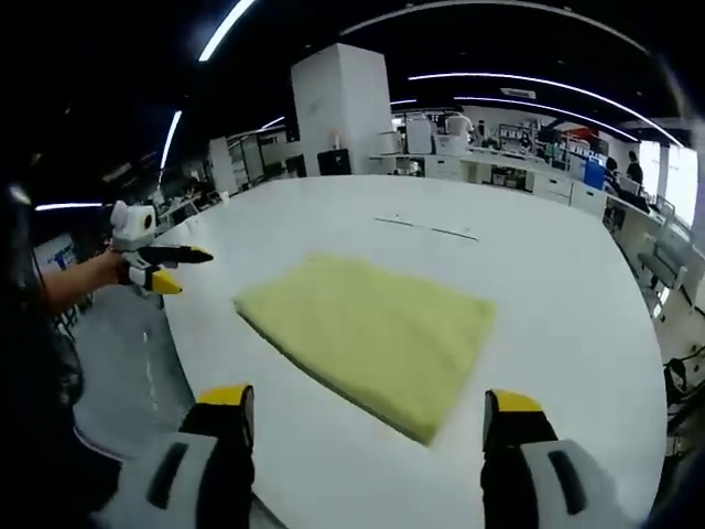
camera-to-spot at pixel (519, 193) distance = 792 millimeters
dist the spot at pixel (253, 179) to the spot at pixel (376, 135) = 4523 millimeters
farther object (the spot at pixel (202, 346) | the spot at pixel (405, 412)) = the spot at pixel (202, 346)
